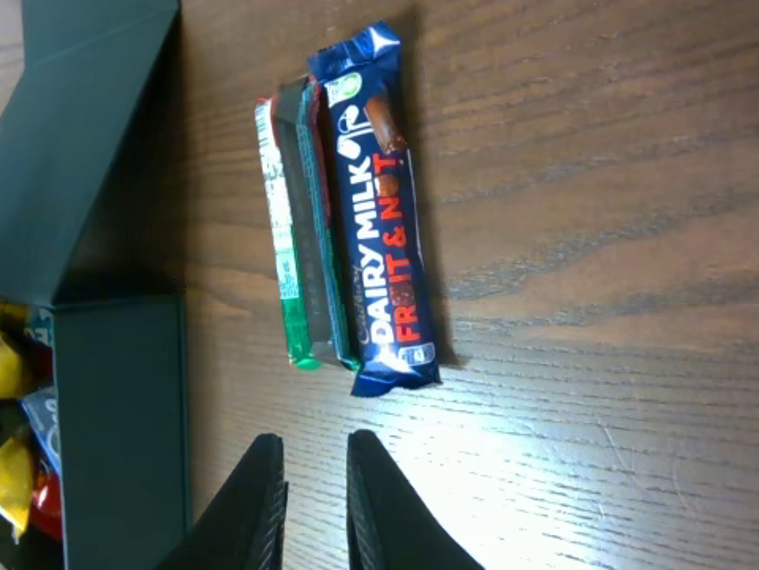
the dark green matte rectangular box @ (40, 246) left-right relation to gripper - left
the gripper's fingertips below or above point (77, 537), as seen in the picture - above
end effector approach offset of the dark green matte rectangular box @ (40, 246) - 18.5 centimeters
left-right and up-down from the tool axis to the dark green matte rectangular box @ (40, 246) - 14.5 centimeters to the left, 2.5 centimeters down
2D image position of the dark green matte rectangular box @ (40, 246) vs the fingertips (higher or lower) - higher
